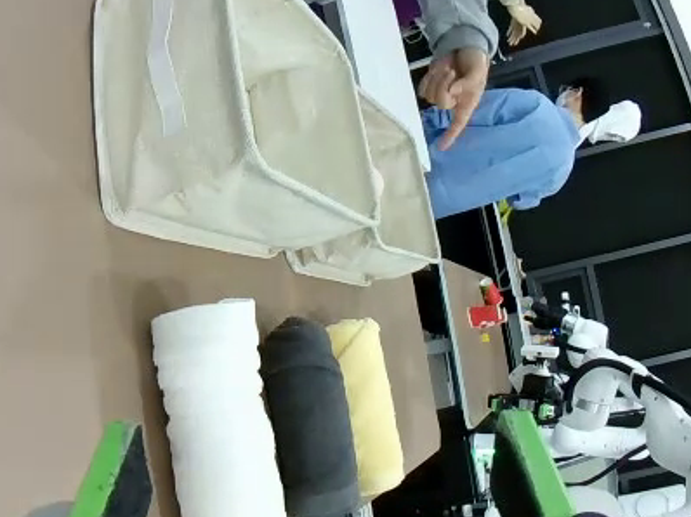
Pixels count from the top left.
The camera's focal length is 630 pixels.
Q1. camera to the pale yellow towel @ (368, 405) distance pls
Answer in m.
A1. Roughly 0.726m.

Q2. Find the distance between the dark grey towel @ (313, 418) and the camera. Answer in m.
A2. The depth is 0.589m.

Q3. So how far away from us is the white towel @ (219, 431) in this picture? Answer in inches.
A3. 17.3in or so.

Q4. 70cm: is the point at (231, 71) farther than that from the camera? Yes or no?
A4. no

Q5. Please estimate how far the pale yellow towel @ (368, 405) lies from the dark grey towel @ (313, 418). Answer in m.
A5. Around 0.151m, point to point.

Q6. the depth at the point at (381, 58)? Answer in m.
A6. That's 1.530m.

